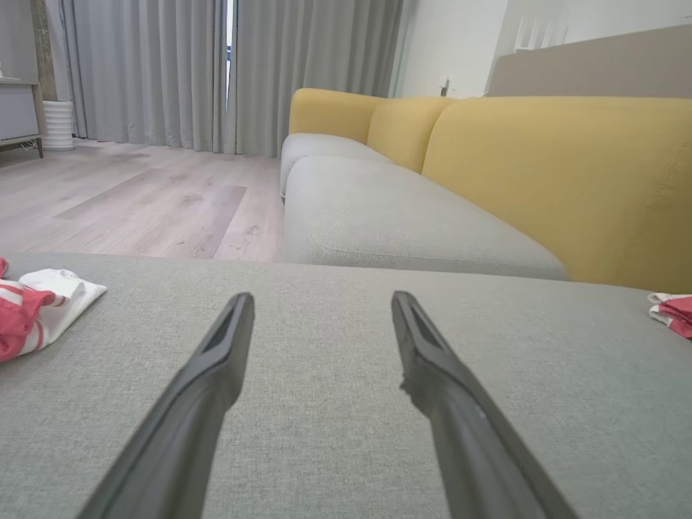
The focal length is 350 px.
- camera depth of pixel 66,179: 77 inches.
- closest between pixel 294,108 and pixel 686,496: Pixel 686,496.
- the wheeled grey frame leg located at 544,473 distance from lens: Not visible.
